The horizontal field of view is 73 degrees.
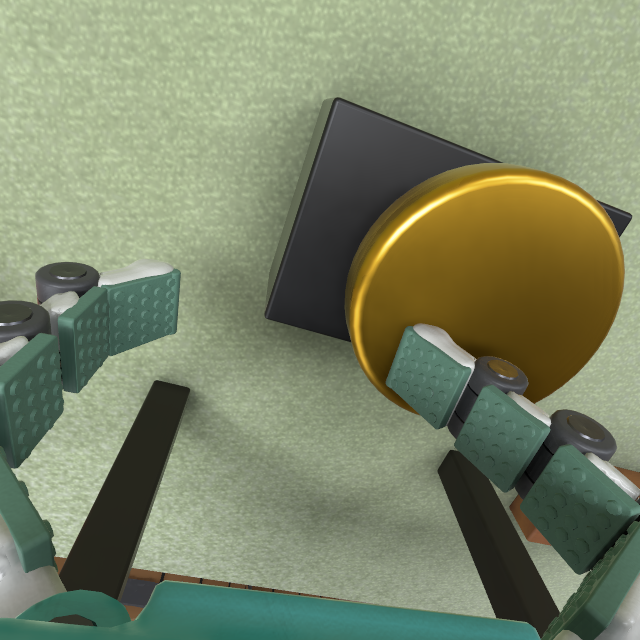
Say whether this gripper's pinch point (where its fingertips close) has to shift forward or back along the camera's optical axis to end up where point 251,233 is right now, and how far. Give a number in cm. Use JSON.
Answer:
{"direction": "forward", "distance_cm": 7.2}

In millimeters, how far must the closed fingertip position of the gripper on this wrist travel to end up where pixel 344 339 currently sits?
44

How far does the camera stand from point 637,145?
0.214m

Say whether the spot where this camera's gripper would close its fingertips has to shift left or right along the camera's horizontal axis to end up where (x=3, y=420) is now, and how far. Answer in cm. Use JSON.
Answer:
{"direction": "left", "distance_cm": 5.8}

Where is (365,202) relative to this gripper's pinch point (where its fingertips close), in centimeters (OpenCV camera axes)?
(1.9, -4.3, 1.4)

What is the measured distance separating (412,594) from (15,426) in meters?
0.386

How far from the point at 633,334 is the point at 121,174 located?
30.4cm

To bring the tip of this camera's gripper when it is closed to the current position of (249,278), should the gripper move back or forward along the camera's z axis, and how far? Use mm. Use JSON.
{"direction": "forward", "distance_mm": 83}

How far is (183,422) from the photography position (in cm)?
27.3

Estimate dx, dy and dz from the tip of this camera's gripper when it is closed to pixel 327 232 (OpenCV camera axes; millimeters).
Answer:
(4, -32, 18)

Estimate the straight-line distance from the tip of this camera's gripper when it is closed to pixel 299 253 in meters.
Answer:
0.033

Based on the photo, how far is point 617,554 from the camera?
0.075 metres

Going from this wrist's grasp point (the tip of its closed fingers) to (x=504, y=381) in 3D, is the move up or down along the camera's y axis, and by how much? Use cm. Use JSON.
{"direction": "down", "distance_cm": 1.9}

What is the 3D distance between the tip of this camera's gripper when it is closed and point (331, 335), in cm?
4.1

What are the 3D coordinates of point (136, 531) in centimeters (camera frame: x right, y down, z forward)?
(-7.3, 8.5, 17.2)

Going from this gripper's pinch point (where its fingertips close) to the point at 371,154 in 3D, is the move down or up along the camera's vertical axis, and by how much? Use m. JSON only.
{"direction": "up", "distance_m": 0.058}

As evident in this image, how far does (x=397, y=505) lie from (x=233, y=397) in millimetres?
153

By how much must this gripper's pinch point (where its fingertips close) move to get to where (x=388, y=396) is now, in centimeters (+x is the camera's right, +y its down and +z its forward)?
(2.5, 2.9, 0.1)

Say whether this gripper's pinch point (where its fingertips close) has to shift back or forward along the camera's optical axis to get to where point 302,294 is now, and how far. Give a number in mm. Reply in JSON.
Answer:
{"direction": "forward", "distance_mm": 29}

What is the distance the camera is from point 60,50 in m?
0.182
